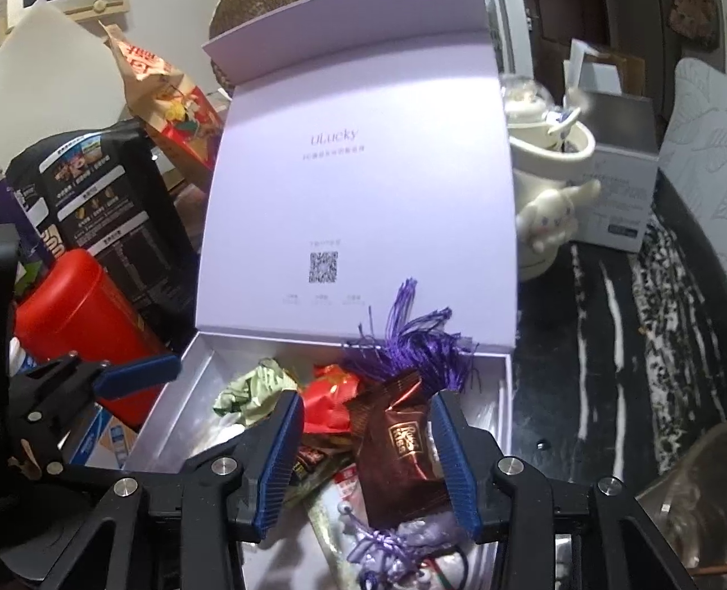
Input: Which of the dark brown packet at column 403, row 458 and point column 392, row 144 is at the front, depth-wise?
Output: The dark brown packet at column 403, row 458
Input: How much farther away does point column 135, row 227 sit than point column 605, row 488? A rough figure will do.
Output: 8 inches
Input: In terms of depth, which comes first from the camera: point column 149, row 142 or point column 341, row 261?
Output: Point column 341, row 261
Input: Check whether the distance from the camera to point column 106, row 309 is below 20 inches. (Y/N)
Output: Y
